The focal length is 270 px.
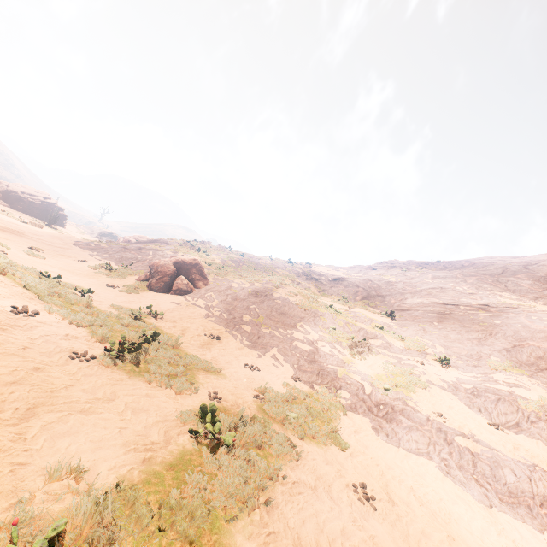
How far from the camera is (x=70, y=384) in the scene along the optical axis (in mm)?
4898

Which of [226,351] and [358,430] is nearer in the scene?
[358,430]

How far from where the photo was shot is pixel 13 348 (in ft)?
16.7

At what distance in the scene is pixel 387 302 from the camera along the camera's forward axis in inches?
957

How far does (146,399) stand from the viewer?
5.46 metres

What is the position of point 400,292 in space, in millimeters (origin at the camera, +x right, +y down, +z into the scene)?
(12015, 1820, 25891)

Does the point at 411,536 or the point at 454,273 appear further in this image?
the point at 454,273

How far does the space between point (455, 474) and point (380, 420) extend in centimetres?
218

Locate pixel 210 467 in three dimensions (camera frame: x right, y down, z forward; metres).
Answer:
(-0.96, 2.97, 4.20)

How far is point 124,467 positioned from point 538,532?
348 inches

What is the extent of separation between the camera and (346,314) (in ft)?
61.0

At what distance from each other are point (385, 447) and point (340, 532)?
4.30m

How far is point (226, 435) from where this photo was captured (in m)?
5.11

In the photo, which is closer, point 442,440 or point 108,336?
point 108,336

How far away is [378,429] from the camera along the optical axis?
8.45 metres

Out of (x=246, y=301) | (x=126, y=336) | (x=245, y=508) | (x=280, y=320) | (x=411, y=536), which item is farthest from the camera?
(x=246, y=301)

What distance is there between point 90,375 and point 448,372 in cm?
1373

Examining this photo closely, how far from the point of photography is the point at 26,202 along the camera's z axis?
48.8 m

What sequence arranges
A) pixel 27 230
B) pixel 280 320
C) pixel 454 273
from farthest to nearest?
pixel 454 273, pixel 27 230, pixel 280 320

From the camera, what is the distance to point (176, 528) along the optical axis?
300cm

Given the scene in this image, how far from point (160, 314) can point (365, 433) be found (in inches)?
366

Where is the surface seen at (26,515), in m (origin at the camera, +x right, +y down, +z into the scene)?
(-2.28, 2.23, 2.52)

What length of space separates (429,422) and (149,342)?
9.08m
